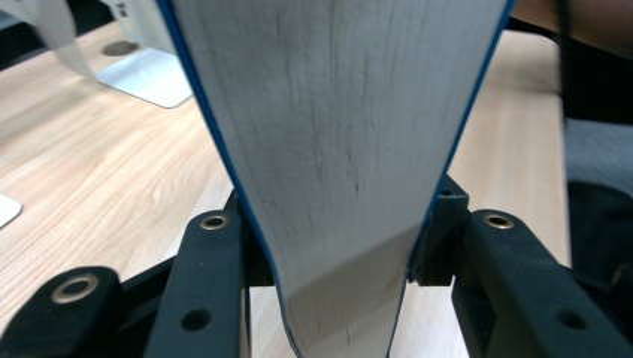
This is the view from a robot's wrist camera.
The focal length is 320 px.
**If I'm looking through this camera, how far away is pixel [465, 285]? Report lengths in centimeters. Answer in JSON.**
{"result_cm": 8}

**the depth at pixel [363, 294]? Report lengths in centimeters. Answer in JSON.**
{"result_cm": 9}

**Tell me the distance from the viewpoint to pixel [314, 188]. Report lengths in centimeters. Answer in JSON.**
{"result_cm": 7}

**Depth to pixel [551, 106], please. Report lengths in centimeters. Answer in JSON.**
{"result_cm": 32}

